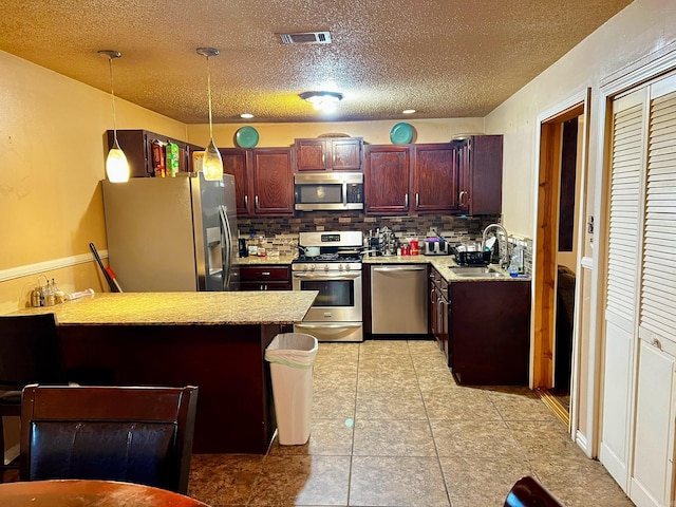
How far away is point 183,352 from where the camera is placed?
8.68 feet

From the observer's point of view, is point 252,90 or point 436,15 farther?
point 252,90

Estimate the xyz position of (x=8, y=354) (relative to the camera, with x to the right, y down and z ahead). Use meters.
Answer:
(-1.49, 0.46, 2.04)

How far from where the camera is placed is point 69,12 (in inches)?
80.9

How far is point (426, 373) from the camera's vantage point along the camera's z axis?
3854mm

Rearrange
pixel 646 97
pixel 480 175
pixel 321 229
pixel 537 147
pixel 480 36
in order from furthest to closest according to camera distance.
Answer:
1. pixel 321 229
2. pixel 480 175
3. pixel 537 147
4. pixel 480 36
5. pixel 646 97

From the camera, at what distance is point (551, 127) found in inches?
127

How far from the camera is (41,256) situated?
2.86m

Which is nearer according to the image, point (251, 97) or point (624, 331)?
point (624, 331)

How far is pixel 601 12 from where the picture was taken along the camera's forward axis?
217 cm

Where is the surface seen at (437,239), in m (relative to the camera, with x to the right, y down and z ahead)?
(1.12, -0.16, 5.04)

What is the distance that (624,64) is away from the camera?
215 centimetres

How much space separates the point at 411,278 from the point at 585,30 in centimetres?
272

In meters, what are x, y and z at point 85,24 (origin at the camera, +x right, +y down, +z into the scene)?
(-1.24, -1.12, 2.20)

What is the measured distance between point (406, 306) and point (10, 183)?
348 cm

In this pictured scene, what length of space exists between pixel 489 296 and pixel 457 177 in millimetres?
1723

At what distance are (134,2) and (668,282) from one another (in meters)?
2.58

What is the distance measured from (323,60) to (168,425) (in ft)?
7.75

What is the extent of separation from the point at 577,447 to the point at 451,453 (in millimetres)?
754

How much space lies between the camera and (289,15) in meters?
2.14

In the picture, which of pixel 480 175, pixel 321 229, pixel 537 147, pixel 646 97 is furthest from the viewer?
pixel 321 229

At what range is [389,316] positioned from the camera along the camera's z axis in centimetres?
472

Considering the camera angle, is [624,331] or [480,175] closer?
[624,331]
